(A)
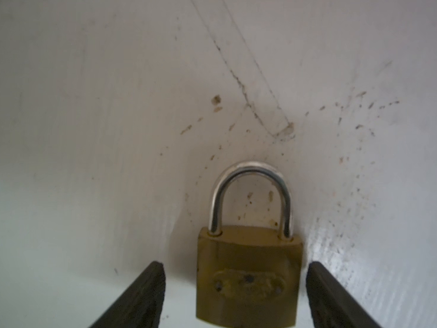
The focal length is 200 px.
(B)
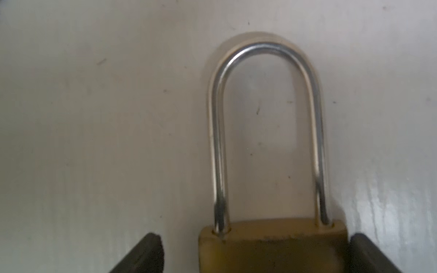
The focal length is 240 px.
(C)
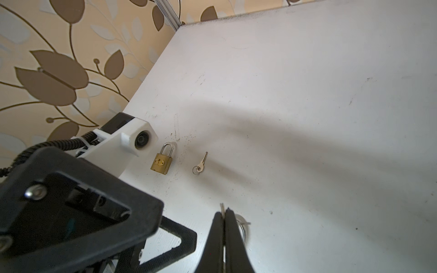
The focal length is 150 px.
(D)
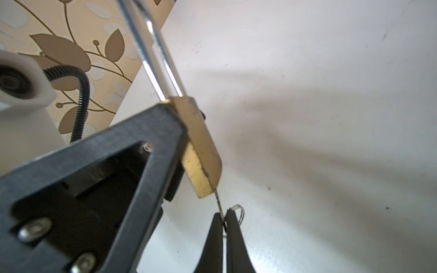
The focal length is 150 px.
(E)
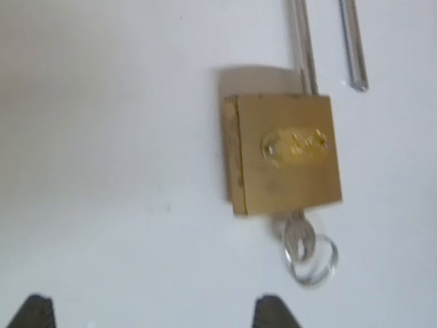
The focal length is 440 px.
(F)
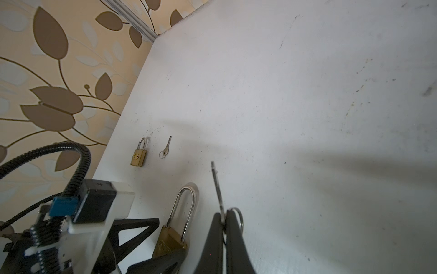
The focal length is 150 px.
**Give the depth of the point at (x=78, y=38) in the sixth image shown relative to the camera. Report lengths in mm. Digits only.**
592

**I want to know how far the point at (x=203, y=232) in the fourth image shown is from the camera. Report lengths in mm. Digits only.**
219

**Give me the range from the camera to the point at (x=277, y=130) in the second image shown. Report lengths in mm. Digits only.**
100

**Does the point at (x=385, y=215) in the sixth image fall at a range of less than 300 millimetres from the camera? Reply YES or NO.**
YES

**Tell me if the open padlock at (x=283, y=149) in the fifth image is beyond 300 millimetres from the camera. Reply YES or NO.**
NO

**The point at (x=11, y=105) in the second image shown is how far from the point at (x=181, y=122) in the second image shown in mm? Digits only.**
78

